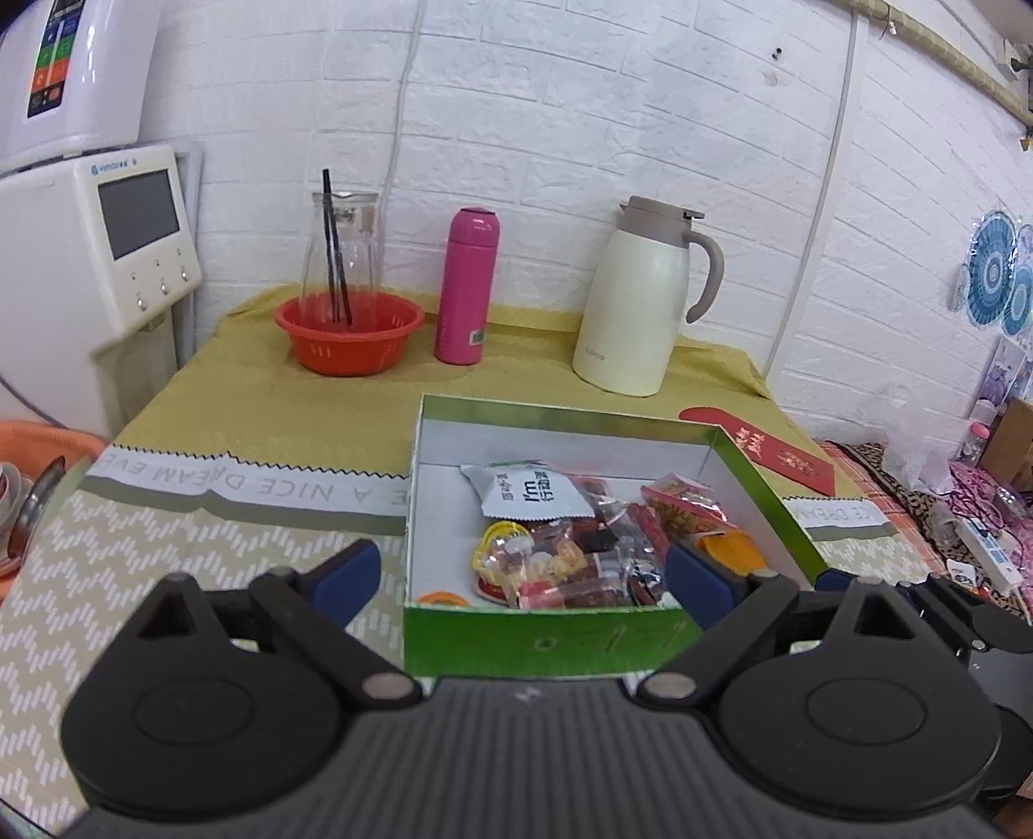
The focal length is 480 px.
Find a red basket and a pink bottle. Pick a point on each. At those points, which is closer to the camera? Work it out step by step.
Red basket: pixel (349, 336), depth ≈ 47.4 cm
Pink bottle: pixel (465, 288), depth ≈ 56.8 cm
Compare the depths: 47.4 < 56.8
Answer: red basket
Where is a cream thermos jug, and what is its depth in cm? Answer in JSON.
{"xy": [640, 297], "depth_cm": 57.6}
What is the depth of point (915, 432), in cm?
75.0
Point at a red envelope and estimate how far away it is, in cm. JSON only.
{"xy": [769, 449], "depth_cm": 57.3}
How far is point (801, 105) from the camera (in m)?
0.55
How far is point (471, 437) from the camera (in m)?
0.40
